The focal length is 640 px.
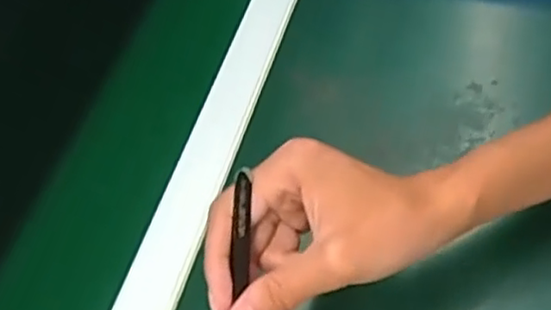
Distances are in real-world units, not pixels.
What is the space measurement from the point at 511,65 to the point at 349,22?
14.7cm

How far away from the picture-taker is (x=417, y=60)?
521 millimetres

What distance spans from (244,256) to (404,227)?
0.081 metres

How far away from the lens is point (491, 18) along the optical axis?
1.780 feet

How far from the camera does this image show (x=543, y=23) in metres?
0.523

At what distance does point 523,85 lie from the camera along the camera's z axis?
48.5cm

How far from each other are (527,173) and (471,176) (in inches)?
1.48

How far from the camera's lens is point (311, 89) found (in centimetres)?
51.9

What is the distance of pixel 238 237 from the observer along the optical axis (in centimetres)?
33.8

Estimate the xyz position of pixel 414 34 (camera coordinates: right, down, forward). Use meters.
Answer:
(0.122, -0.105, 0.546)

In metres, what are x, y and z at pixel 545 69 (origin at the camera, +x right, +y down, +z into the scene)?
(0.223, -0.069, 0.495)

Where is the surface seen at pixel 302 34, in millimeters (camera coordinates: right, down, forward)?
(24, -102, 543)

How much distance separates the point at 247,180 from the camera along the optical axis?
33.6 cm

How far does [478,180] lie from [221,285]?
0.471 feet

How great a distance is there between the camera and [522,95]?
47.6 centimetres

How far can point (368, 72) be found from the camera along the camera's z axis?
20.67 inches
